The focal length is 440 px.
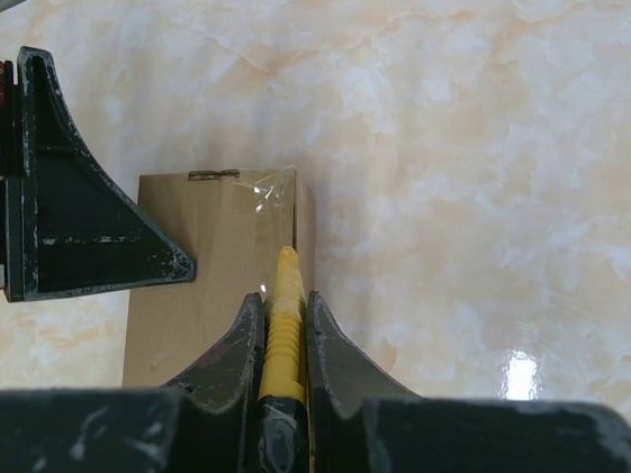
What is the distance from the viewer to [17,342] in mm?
299

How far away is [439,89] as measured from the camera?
0.909 ft

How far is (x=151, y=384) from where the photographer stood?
223mm

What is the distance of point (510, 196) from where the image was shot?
0.846ft

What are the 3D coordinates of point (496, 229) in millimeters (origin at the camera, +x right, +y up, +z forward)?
(104, 4, 256)

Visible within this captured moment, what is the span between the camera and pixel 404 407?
3.3 centimetres

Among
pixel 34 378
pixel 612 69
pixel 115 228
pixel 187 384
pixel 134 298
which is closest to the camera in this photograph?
pixel 187 384

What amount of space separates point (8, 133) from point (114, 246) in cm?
6.2

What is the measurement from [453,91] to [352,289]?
0.137m

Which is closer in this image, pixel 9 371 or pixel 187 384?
pixel 187 384

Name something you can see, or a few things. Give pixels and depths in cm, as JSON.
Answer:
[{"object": "yellow utility knife", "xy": [284, 309], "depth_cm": 12.7}, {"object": "box", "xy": [207, 297], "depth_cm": 22.7}]

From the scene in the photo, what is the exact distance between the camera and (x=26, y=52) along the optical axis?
168mm

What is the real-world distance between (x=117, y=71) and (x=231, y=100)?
0.319 feet

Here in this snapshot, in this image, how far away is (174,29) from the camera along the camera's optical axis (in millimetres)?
322

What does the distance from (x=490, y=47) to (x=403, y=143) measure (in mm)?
80

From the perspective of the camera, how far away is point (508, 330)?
9.63 inches

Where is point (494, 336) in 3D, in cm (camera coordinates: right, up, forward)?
(9.9, -5.6, 24.5)

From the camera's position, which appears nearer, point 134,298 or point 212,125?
point 134,298
